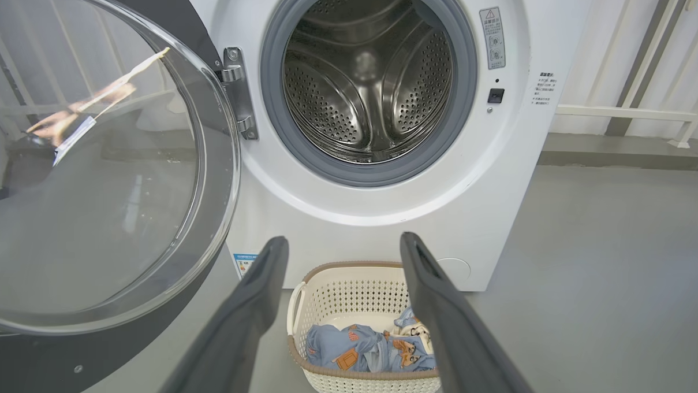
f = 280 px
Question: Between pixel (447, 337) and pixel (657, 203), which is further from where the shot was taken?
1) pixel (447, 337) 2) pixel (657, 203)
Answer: 2)

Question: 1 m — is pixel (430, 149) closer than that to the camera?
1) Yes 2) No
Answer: 1)

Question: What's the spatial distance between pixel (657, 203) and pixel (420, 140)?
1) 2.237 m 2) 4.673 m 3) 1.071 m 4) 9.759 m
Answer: 3)

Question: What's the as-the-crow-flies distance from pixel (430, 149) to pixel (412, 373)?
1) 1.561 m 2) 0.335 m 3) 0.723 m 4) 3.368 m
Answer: 2)

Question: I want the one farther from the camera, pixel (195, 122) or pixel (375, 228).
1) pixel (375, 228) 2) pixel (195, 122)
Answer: 1)

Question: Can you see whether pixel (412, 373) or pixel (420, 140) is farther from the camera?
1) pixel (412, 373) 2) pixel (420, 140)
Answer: 2)

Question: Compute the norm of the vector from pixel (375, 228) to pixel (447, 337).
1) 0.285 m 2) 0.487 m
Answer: 2)

